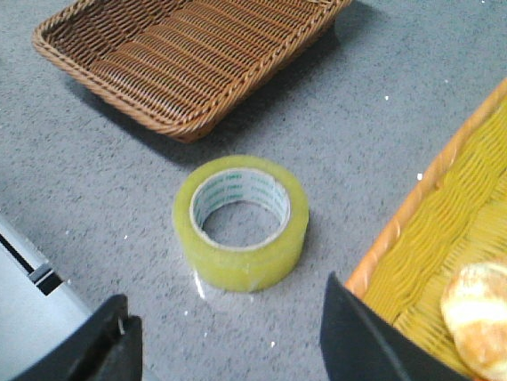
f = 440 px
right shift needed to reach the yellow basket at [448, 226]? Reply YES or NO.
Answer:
YES
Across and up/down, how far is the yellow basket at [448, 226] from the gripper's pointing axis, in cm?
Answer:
Right by 18.0 cm / down by 7.1 cm
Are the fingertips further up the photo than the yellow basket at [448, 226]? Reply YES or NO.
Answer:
NO
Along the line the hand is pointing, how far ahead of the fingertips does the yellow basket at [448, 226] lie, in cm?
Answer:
23.0 cm
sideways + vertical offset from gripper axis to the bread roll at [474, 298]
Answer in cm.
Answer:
Right by 16.2 cm / down by 8.8 cm
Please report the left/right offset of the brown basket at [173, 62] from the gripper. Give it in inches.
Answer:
Left by 2.4 in
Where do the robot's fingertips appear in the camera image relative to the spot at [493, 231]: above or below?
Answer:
Below
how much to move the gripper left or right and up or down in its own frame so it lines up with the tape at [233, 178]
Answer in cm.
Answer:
Right by 0.7 cm / down by 4.3 cm
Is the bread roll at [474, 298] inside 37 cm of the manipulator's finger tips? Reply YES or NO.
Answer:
YES
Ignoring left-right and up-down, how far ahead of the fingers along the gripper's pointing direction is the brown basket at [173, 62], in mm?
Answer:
441 mm
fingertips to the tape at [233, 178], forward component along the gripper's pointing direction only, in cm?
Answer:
26.9 cm
